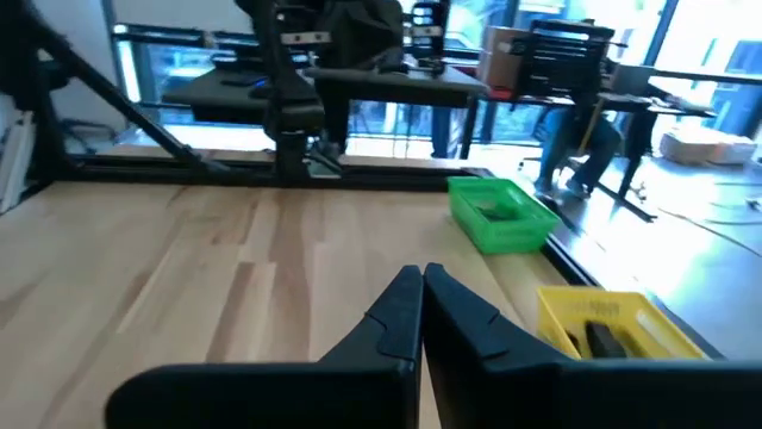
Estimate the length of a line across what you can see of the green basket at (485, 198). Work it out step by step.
Physical span ≈ 14.7 cm
Edge pixels: (453, 215), (555, 215)
Span in pixels = 555 - 453 = 102 px
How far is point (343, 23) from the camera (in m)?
0.36
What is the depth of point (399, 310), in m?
0.07
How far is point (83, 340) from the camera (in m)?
0.34
